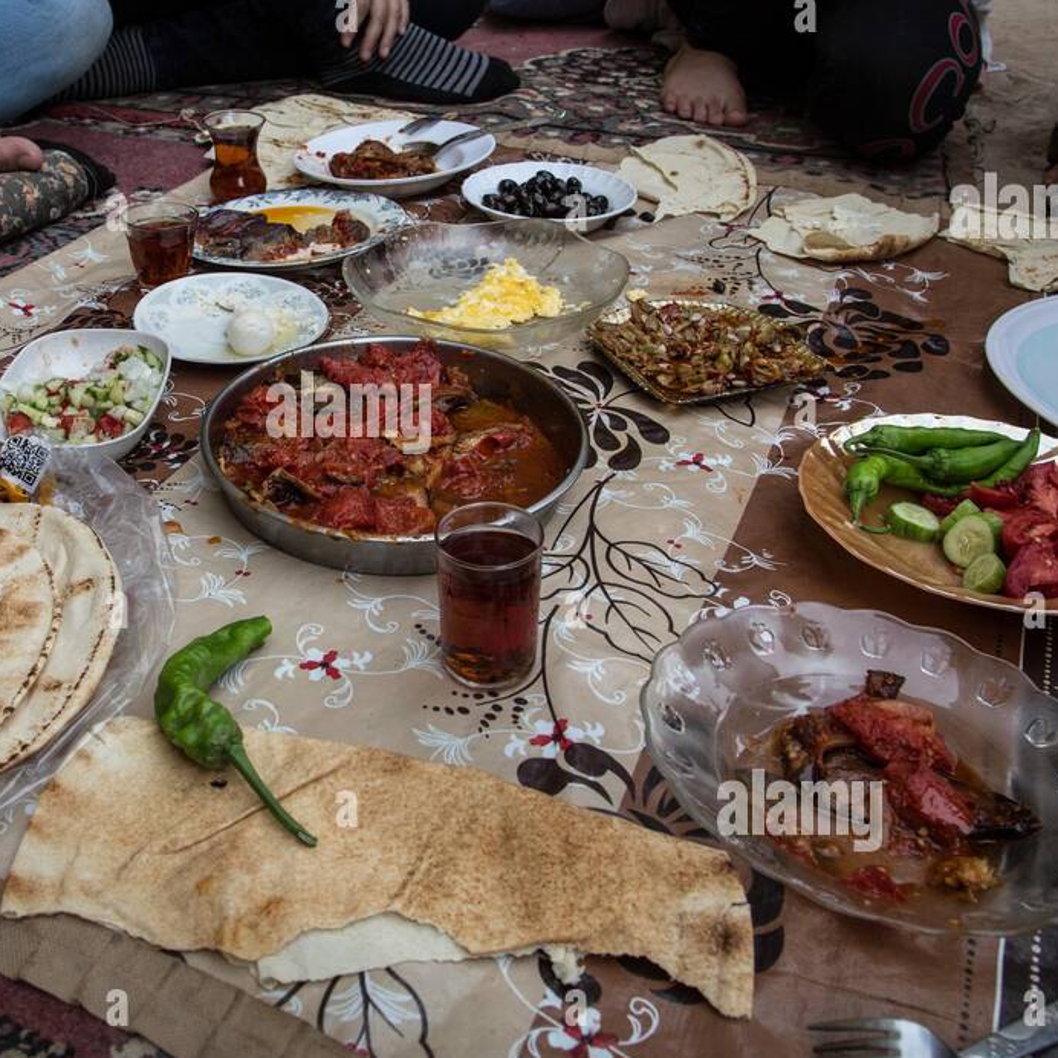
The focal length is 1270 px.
Prompt: Quick question, how long is the flatbread seen at [367, 869]? (in centimetres) Answer in JSON.
Response: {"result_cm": 33.1}

